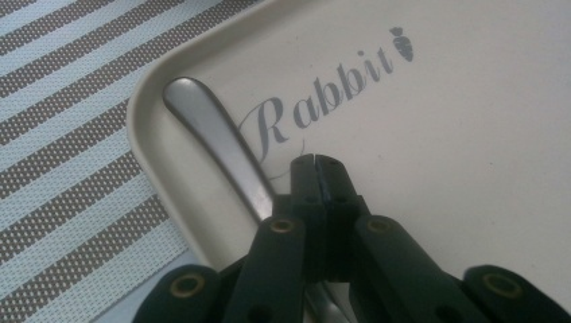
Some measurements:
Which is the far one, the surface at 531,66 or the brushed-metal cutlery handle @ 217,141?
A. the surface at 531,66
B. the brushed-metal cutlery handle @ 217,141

A

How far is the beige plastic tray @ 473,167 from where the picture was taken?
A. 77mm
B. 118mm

B

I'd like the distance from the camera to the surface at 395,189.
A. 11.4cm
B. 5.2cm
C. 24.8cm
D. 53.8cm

A

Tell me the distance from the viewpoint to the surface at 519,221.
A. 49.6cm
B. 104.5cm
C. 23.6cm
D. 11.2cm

D

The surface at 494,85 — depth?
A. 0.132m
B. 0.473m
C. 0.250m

A

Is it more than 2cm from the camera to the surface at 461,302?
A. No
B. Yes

B

